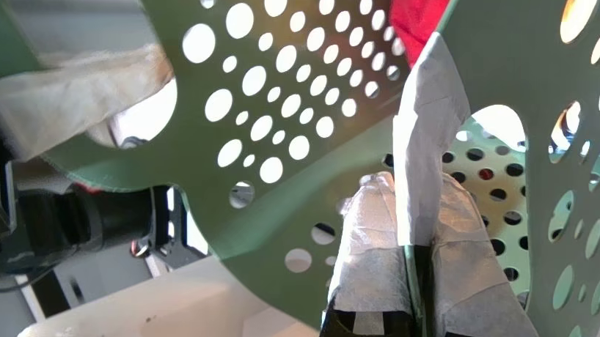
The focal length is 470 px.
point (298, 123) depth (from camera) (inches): 11
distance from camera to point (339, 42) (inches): 11
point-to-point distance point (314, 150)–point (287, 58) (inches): 2
